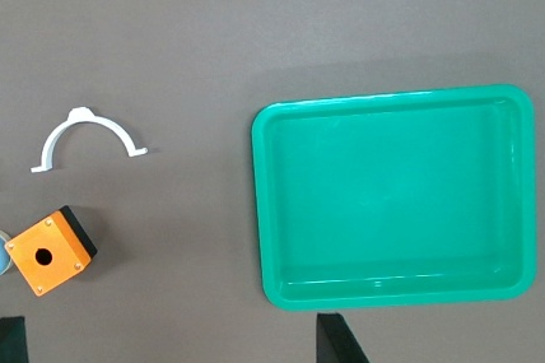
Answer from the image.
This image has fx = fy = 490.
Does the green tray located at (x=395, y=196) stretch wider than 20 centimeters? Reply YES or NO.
YES
